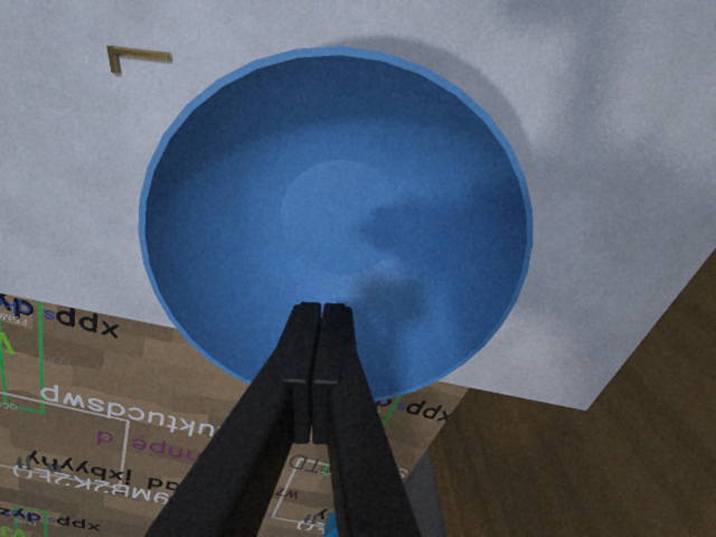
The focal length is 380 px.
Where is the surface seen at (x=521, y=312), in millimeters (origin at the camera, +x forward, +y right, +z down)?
(285, 124, 33)

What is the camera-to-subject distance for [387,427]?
346mm

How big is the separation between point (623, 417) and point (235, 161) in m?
0.644

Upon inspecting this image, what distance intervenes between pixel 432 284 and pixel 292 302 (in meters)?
0.095

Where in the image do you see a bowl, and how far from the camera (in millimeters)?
[337,214], 242 millimeters

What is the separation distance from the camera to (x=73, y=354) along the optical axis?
11.81 inches

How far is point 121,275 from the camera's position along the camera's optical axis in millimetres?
265

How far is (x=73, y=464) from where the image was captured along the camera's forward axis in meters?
0.365

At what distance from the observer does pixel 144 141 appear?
0.732 feet

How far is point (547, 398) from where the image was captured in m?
0.329

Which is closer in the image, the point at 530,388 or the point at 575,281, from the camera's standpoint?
the point at 575,281

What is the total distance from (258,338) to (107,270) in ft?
0.398

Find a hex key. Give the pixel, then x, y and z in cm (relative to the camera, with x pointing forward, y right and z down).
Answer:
[133,54], at (19.9, -11.8, -11.2)

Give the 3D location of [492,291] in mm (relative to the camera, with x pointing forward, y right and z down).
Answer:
(212, 75, 13)

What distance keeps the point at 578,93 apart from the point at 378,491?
0.763 feet

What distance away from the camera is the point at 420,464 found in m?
1.349

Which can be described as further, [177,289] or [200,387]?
[200,387]

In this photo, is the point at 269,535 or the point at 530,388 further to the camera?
the point at 269,535

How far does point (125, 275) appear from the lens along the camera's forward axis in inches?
10.45
